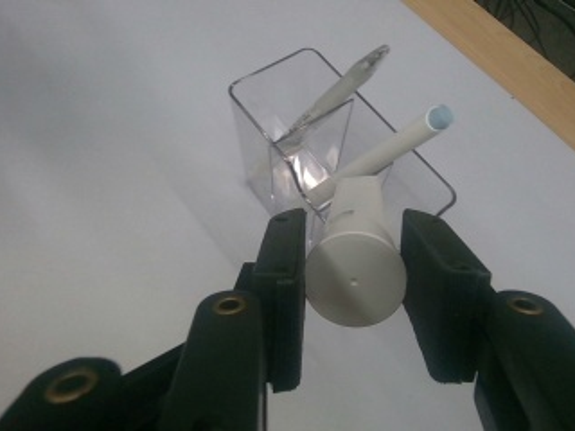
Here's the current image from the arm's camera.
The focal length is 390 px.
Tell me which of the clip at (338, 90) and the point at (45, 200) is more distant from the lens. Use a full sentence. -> Between the clip at (338, 90) and the point at (45, 200), the greater distance from the camera belongs to the point at (45, 200).
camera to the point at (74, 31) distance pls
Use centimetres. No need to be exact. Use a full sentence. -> The point at (74, 31) lies at roughly 37 centimetres from the camera.
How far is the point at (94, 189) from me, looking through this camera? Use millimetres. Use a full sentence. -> In camera coordinates, the point at (94, 189) has a depth of 304 millimetres.
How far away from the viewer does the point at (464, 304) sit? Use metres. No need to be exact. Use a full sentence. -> The distance from the camera to the point at (464, 304) is 0.07 metres.
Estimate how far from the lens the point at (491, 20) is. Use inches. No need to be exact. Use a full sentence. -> The depth of the point at (491, 20) is 17 inches.
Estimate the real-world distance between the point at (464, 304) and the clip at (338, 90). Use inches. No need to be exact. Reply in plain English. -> Straight-line distance, the point at (464, 304) to the clip at (338, 90): 7 inches.
